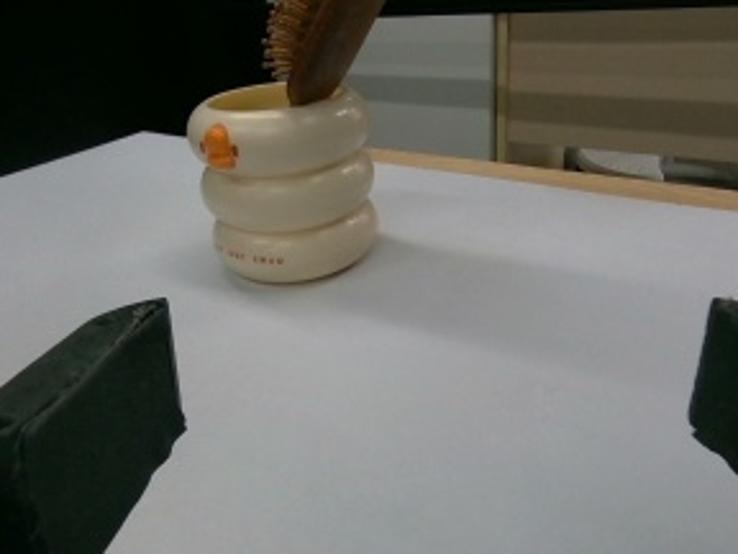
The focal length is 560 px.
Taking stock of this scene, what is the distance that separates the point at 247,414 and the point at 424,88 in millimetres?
1453

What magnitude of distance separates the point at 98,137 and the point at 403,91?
838 millimetres

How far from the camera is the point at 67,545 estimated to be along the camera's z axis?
0.066m

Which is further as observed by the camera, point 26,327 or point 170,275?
point 170,275

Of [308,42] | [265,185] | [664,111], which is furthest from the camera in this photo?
[664,111]

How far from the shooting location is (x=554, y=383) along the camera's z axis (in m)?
0.232

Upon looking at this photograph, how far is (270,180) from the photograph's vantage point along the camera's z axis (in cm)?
29.8

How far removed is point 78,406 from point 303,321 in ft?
0.740

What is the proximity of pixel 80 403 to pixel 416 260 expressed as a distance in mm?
283

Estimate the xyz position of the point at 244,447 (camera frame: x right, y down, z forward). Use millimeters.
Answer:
(-48, 67, 218)

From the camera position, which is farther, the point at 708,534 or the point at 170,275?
the point at 170,275

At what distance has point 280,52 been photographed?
27.8 centimetres

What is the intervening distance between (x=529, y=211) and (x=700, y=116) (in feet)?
3.644

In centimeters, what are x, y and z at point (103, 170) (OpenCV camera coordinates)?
(-27.0, -10.8, 57.5)

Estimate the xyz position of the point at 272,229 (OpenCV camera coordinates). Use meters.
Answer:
(-0.053, -0.026, 0.310)

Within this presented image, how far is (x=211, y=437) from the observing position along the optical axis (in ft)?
0.741

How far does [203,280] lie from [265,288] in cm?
4.3

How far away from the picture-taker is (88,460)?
70mm

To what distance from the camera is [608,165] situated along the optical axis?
1897 mm

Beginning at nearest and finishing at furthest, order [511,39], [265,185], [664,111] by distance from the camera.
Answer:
[265,185] → [664,111] → [511,39]

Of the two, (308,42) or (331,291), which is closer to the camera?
(308,42)

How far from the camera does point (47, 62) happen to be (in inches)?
53.19

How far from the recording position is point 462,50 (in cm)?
144.7
